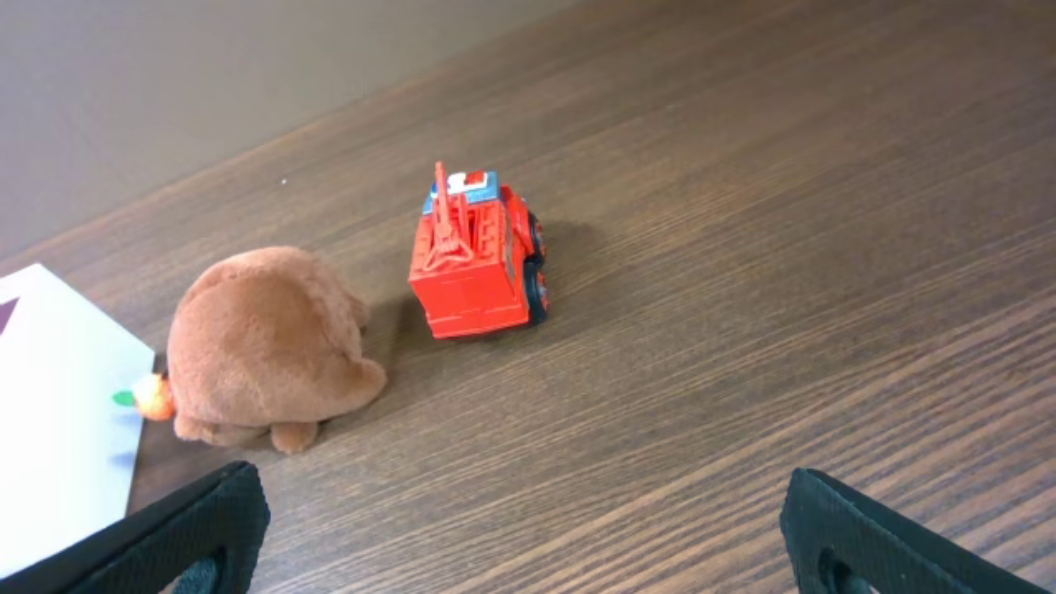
Operator: Consider two statements: the red toy truck seen at <479, 282> is to the right of the plush seen at <269, 372>, and the red toy truck seen at <479, 282> is to the left of the plush seen at <269, 372>. Which statement holds, the second claim or the first claim?
Robot: the first claim
Operator: If a robot asked for the item further right, in the camera's view, chose wrongly, which did it take, the red toy truck seen at <479, 282> or the plush seen at <269, 372>?
Robot: the plush
Operator: Sorting by position in the frame with the lowest in the image listed first, which of the red toy truck seen at <479, 282> or the plush seen at <269, 372> comes first?
Robot: the plush
